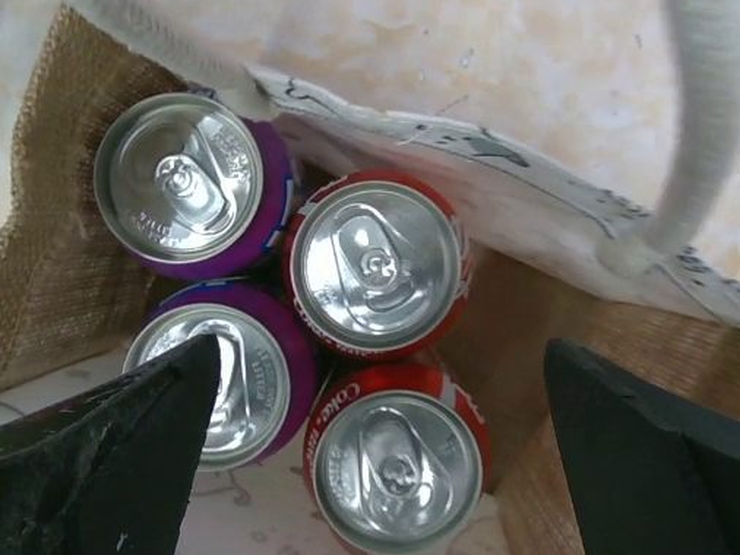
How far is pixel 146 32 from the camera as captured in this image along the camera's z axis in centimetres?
10.1

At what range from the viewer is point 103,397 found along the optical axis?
4.06 inches

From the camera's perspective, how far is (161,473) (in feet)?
0.379

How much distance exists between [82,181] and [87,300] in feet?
0.158

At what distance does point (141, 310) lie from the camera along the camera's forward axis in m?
0.259

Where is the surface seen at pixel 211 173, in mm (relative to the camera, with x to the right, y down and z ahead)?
(-50, -33, 182)

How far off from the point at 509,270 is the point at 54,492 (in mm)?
239

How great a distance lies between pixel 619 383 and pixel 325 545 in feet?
0.461

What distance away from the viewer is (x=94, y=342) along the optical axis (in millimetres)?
222

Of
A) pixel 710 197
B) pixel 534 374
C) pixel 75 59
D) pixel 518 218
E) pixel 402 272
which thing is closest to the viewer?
pixel 710 197

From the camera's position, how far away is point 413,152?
179 millimetres

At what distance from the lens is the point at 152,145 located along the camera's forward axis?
18.2 cm

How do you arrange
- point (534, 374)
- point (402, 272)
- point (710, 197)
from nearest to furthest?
point (710, 197)
point (402, 272)
point (534, 374)

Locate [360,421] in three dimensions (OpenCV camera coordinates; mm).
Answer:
(-3, 46, 182)

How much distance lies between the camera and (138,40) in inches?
4.01

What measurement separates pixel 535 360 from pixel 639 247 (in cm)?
15.7

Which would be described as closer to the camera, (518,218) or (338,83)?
(518,218)

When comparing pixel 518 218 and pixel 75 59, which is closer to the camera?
pixel 75 59

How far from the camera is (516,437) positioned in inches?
11.15

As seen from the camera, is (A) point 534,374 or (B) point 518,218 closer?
(B) point 518,218

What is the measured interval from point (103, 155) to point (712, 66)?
0.169 metres

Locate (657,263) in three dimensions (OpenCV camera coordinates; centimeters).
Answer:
(7.2, -0.3, 14.0)

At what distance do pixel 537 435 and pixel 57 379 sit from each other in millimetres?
188
